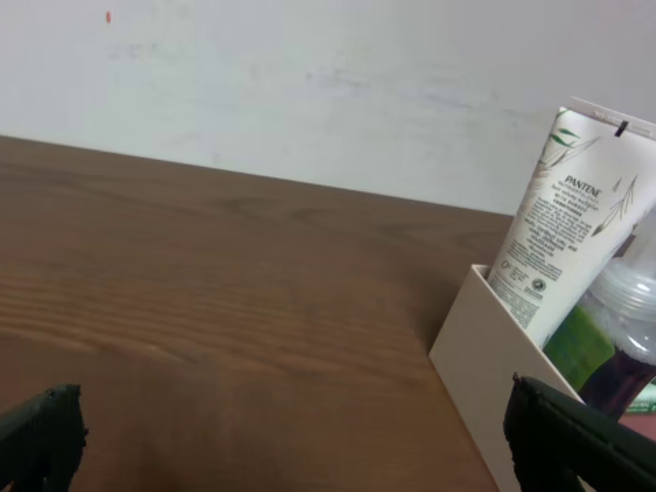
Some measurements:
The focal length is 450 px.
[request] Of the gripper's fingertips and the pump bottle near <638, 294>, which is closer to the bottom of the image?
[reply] The gripper's fingertips are nearer the bottom of the image than the pump bottle near <638, 294>.
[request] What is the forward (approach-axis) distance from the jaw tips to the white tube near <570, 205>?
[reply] 16.9cm or so.
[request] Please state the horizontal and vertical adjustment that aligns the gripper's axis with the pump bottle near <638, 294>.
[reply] It's 20.7cm to the right and 6.5cm down in the gripper's frame.
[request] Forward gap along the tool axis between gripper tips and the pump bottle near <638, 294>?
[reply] The pump bottle near <638, 294> is 14.8cm ahead.
